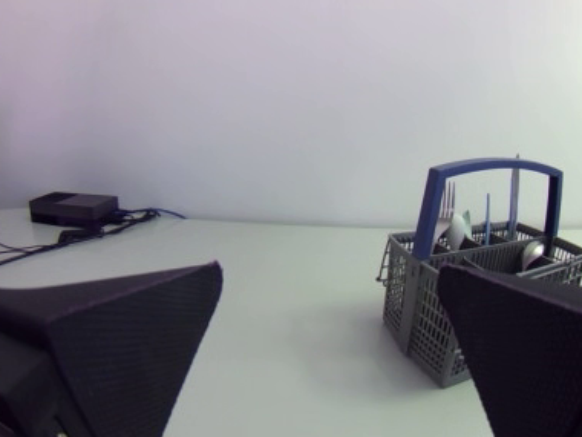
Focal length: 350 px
(1) Looking at this photo, is the point at (233, 175) farther from the camera than the basket at (425, 313)?
Solution: yes
(2) Tell me if the point at (334, 376) is beyond 30 in from the camera.
Solution: no
(3) Is the point at (210, 229) or is the point at (233, 425) the farther one from the camera?
Solution: the point at (210, 229)
(4) How far does the camera sit from the point at (464, 190)?
Solution: 29.9 in
